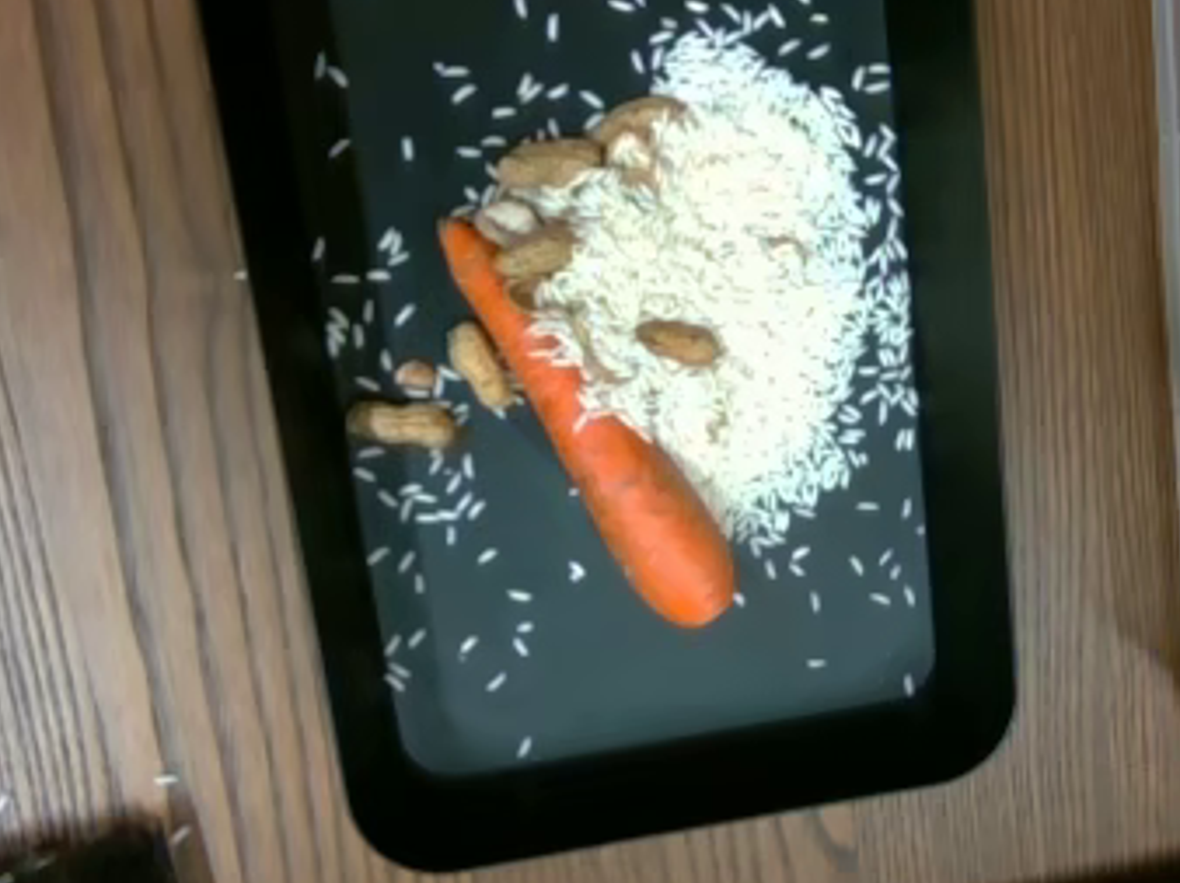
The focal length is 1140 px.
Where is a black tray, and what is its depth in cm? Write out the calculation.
Location: (654, 727)
Endpoints: (269, 373), (990, 318)
Size in the image = √((990 − 269)² + (373 − 318)²) = 723 px
Physical size ≈ 20.5 cm
Distance = focal length × physical size / size in the image = 1140 × 20.5 / 723 = 32.3 cm
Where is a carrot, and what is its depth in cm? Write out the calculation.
Location: (661, 535)
Endpoints: (452, 220), (716, 615)
Size in the image = √((716 − 452)² + (615 − 220)²) = 475 px
Physical size ≈ 12.8 cm
Distance = focal length × physical size / size in the image = 1140 × 12.8 / 475 = 30.7 cm
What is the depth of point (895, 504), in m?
0.345
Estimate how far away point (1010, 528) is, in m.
0.355
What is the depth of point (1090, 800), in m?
0.378
